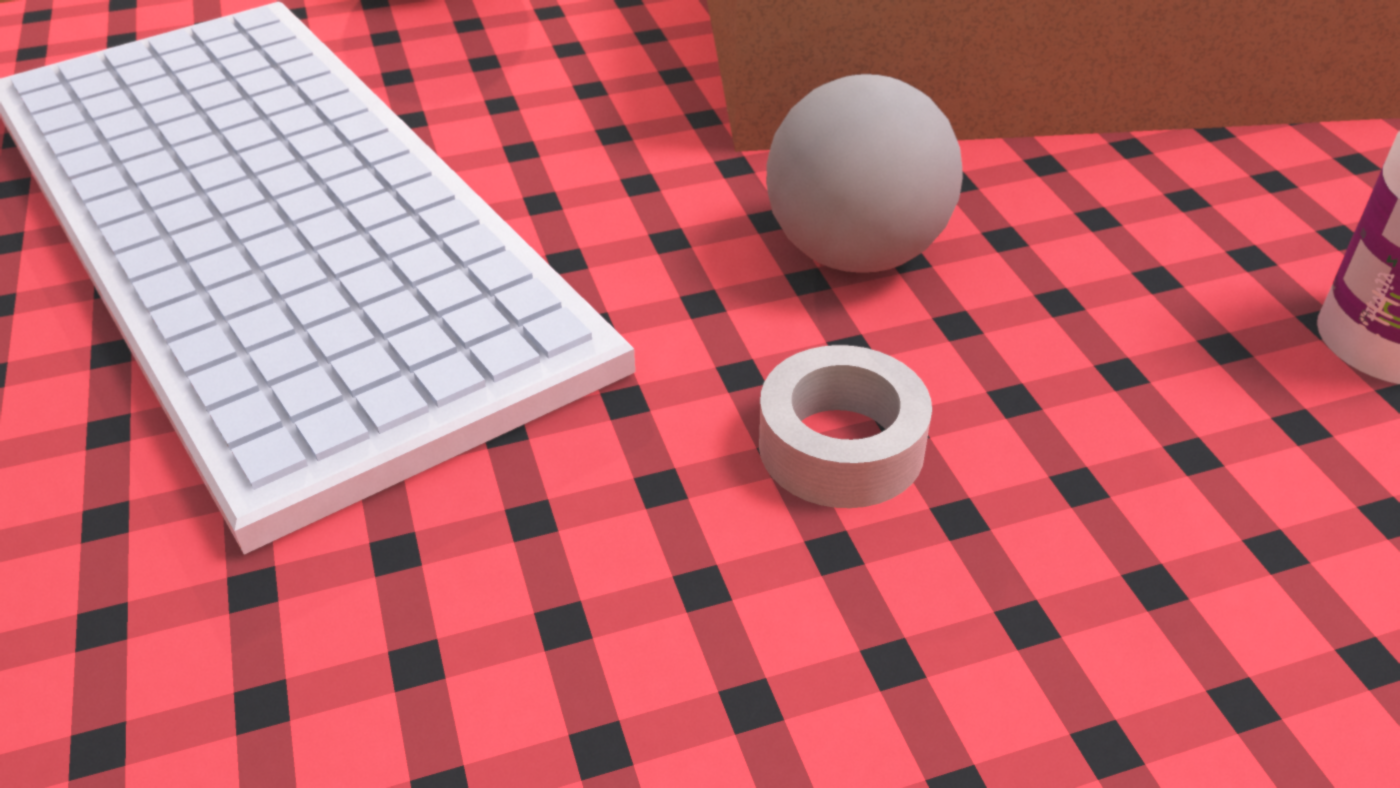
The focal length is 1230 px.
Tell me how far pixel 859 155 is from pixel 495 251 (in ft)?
0.419

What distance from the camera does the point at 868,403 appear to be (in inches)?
14.94

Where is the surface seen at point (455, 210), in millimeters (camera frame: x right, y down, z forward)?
(-87, -65, 437)

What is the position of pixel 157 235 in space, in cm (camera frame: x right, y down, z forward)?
(-18.9, -5.5, 42.8)

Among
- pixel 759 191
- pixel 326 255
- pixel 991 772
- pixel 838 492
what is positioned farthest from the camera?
pixel 759 191

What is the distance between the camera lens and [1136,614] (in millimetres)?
327

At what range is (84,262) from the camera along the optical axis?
0.425 m

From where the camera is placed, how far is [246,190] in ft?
1.470

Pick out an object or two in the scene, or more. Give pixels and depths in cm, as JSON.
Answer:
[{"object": "ball", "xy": [864, 173], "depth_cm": 38.9}]

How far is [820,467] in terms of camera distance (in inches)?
13.63

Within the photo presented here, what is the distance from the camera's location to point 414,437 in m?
0.358

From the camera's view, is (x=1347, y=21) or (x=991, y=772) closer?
(x=991, y=772)

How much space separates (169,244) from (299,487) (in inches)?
5.38

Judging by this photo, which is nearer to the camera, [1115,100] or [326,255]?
[326,255]

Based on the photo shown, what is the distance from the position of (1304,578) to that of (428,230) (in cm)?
29.9

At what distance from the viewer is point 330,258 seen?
41.7 centimetres

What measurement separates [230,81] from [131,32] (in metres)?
0.102

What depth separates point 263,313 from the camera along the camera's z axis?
0.396 metres
